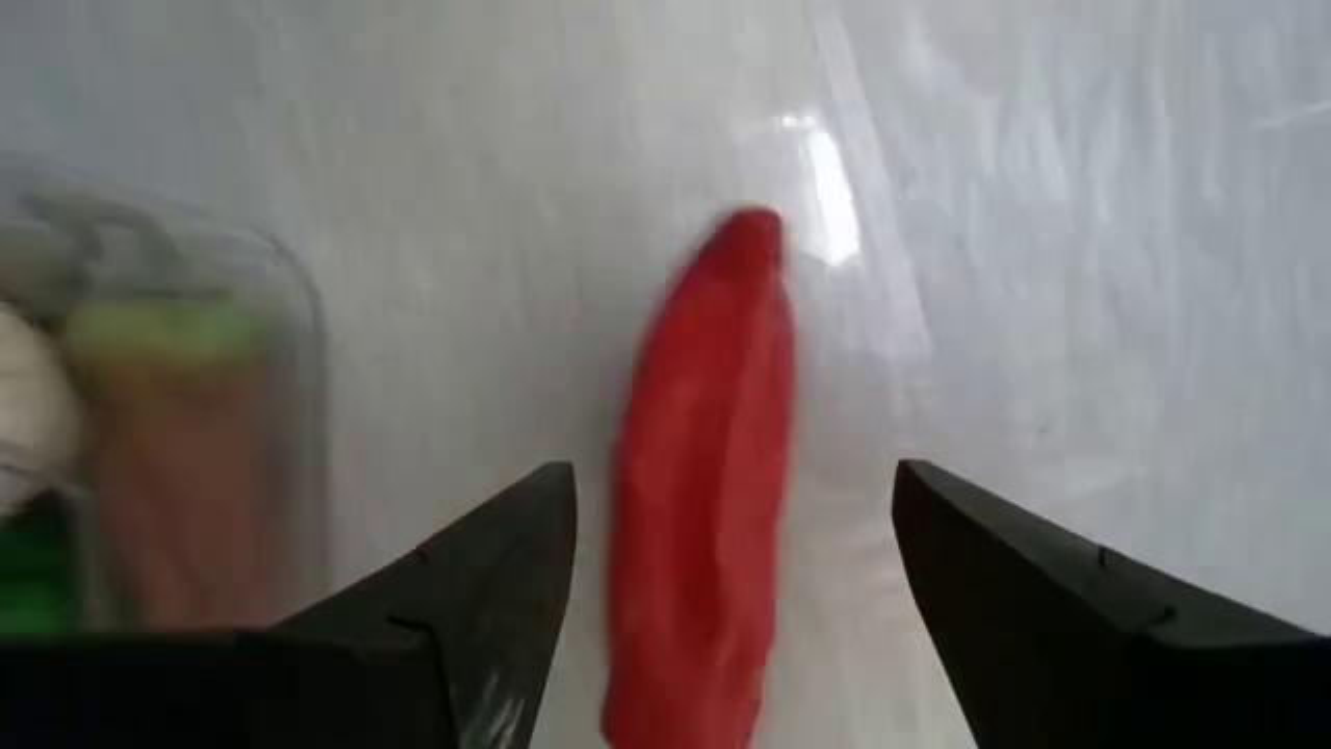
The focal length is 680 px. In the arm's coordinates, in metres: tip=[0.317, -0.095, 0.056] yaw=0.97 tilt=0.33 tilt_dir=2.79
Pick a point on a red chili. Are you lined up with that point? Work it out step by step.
Red chili: pixel (703, 437)
Going straight down, the gripper lands at: (731, 465)
Offset right in the picture: about -0.005 m
Offset up in the picture: about 0.005 m
Picture right, in the arm's axes = (cos(yaw), sin(yaw)) = (cos(0.97), sin(0.97)) = (0.565, 0.825)
Picture up, in the arm's axes = (-sin(yaw), cos(yaw)) = (-0.825, 0.565)
Move = offset right * picture right + offset up * picture up = -0.005 * (0.565, 0.825) + 0.005 * (-0.825, 0.565) = (-0.007, -0.001) m
Goal = tip + move = (0.317, -0.095) + (-0.007, -0.001) = (0.310, -0.096) m
Length of the move = sqrt((-0.007)^2 + (-0.001)^2) = 0.007 m
Lined up (within 0.02 m)? 0.007 < 0.02, so yes
